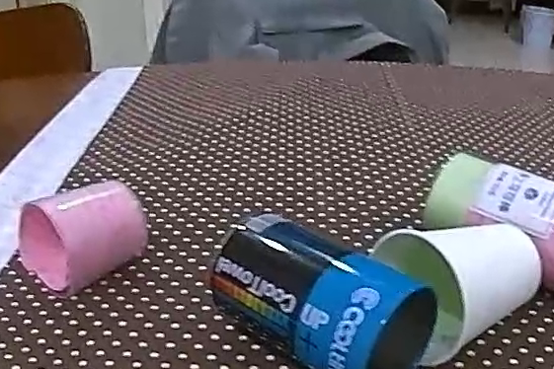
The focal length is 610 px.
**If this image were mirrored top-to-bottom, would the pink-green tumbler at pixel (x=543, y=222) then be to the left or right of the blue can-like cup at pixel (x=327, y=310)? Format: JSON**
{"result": "right"}

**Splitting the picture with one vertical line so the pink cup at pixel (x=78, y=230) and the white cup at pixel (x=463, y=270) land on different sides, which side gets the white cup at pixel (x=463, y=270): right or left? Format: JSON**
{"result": "right"}

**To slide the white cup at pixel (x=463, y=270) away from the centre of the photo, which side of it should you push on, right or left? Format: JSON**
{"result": "left"}

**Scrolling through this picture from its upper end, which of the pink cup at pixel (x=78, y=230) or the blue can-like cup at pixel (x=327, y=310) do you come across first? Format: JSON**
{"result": "the pink cup"}

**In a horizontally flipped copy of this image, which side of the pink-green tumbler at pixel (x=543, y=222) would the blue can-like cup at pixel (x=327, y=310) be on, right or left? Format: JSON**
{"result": "right"}

